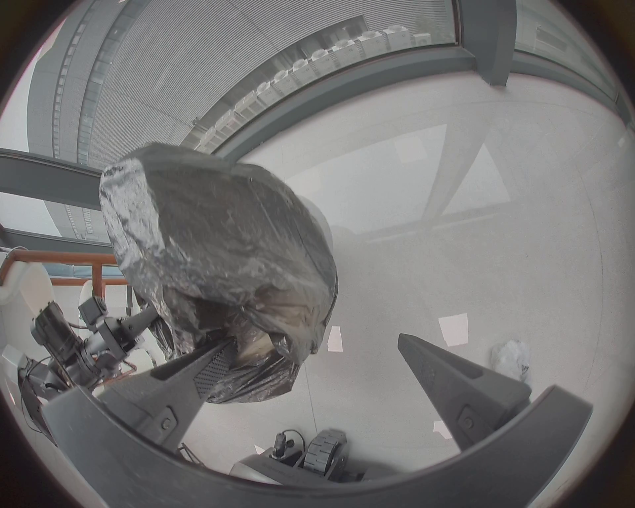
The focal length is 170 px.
| farther from camera (the surface at [368, 293] vs the surface at [204, 121]) | surface at [204, 121] |
| camera-to-surface at [335, 194] distance (mm) | 375 |
| camera depth of the surface at [404, 241] (mm) | 304 |
| the surface at [400, 137] distance from viewpoint (mm) | 315 |
